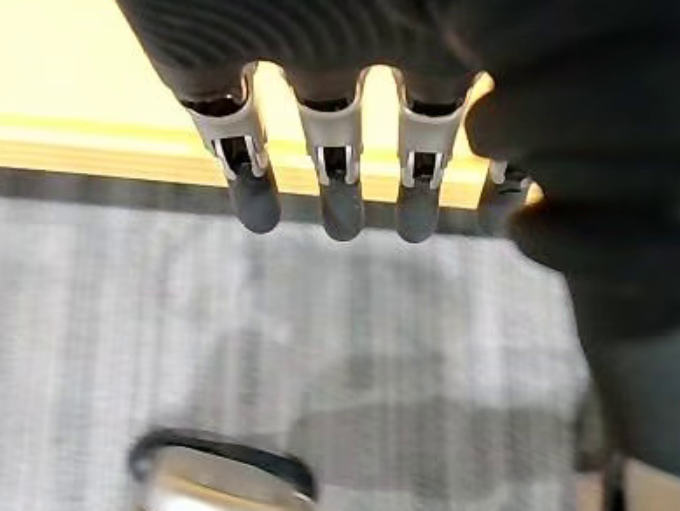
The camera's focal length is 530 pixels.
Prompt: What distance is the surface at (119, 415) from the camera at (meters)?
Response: 0.57 meters

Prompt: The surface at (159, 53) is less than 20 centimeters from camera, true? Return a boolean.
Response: true

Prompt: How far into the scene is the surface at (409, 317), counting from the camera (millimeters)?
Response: 595 millimeters

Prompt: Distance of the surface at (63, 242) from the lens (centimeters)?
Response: 62 centimeters

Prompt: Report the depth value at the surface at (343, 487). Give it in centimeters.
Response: 55 centimeters

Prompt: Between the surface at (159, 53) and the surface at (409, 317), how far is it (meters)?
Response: 0.52 meters

